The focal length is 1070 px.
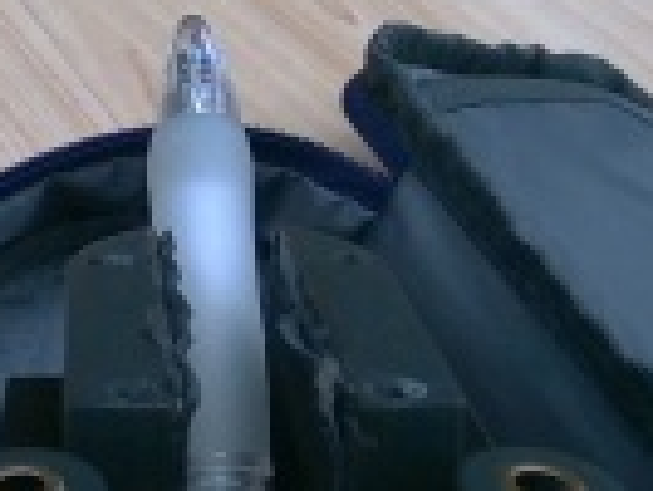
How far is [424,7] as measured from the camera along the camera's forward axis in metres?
0.305

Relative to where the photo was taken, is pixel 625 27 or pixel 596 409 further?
pixel 625 27

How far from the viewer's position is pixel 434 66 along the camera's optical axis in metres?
0.237

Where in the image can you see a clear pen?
(208, 203)

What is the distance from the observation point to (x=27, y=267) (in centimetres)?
19.9

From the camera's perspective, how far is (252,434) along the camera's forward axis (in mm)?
95

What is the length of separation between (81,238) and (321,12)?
0.389 ft

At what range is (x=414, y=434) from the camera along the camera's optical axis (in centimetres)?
7.9

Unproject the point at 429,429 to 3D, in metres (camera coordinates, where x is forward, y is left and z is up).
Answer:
(0.079, -0.007, -0.013)

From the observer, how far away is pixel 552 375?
190 millimetres

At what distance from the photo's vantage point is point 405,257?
0.679 ft

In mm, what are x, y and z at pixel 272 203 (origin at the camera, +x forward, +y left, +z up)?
(212, 11, 8)

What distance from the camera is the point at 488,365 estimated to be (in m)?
0.199

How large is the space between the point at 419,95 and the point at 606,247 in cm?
4.3

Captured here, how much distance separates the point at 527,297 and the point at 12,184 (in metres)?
0.090

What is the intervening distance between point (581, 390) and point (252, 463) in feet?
0.337
